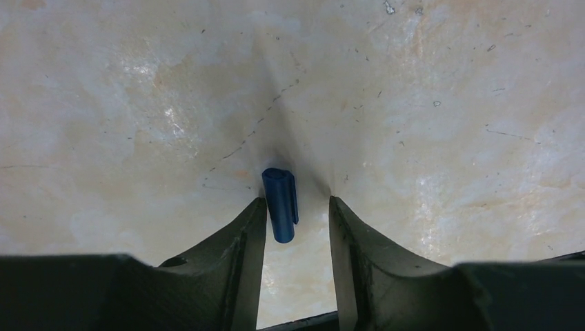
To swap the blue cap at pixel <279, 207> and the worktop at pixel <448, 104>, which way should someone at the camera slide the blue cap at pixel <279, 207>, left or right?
Right.
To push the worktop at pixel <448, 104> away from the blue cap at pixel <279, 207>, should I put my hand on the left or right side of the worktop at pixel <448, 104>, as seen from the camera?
Left.
